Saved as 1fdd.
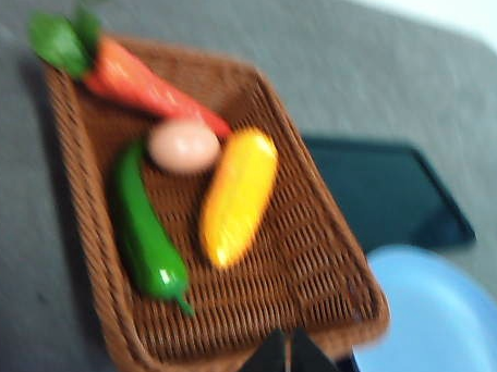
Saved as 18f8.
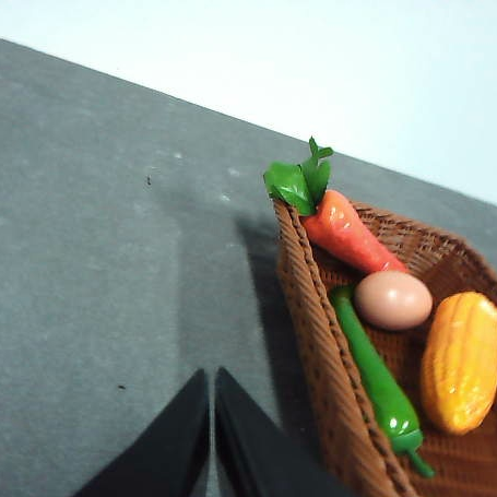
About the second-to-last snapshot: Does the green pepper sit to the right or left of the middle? Left
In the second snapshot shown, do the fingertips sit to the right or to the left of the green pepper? Left
